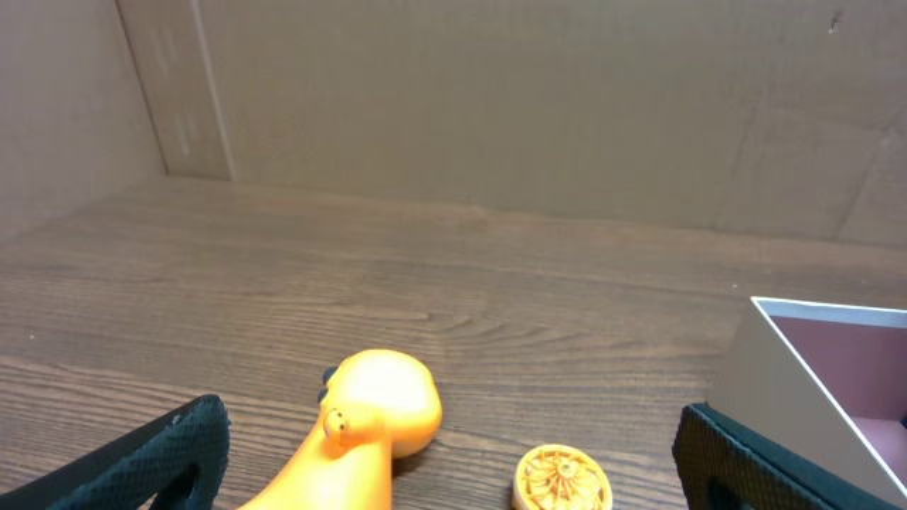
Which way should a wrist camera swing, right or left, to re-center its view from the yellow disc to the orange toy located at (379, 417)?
left

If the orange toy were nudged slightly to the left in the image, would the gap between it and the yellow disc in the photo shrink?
no

